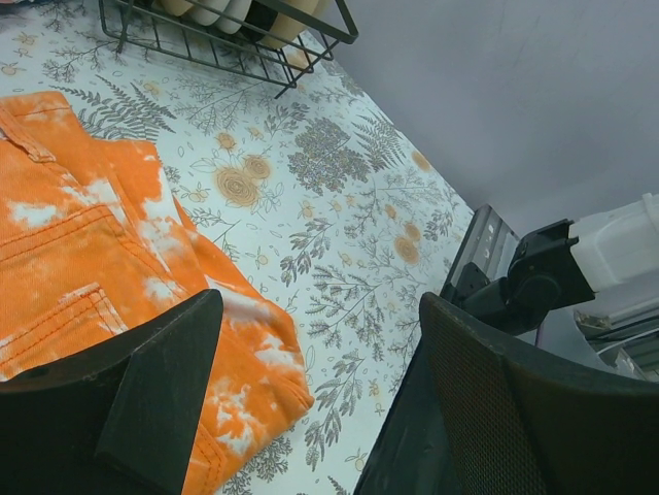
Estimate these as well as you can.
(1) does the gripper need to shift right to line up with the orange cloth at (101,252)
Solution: No.
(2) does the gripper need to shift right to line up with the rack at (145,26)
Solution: No.
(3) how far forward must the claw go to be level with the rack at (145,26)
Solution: 0.359 m.
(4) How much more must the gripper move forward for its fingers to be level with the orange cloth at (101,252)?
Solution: 0.065 m.
